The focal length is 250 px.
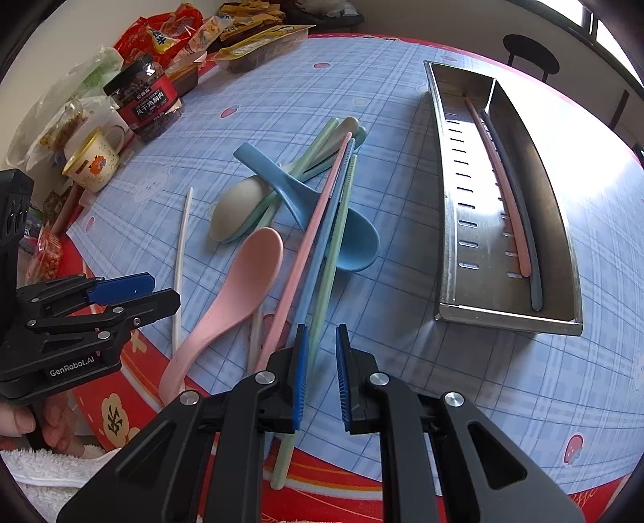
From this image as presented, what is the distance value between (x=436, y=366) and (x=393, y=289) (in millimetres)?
54

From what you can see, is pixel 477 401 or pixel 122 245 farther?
pixel 122 245

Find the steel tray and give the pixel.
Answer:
[455,201]

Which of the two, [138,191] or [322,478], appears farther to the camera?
[138,191]

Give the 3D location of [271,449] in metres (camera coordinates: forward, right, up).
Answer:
(0.120, -0.030, -0.111)

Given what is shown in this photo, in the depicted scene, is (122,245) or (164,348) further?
(122,245)

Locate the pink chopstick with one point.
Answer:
(306, 241)

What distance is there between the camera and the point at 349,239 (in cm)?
14.9

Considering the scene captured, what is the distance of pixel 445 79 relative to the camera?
7.81 inches

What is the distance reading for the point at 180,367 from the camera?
5.05 inches

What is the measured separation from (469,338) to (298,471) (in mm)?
132

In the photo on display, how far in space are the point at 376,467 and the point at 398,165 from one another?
8.48 inches

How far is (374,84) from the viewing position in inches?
9.54

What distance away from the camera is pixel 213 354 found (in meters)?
0.15

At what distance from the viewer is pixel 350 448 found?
114mm

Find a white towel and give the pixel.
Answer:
(48, 475)

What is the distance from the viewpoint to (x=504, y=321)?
89 mm

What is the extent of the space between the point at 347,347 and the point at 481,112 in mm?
291

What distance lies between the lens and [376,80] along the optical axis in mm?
246

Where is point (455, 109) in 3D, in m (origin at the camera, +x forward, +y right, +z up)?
(0.204, 0.151, 0.177)
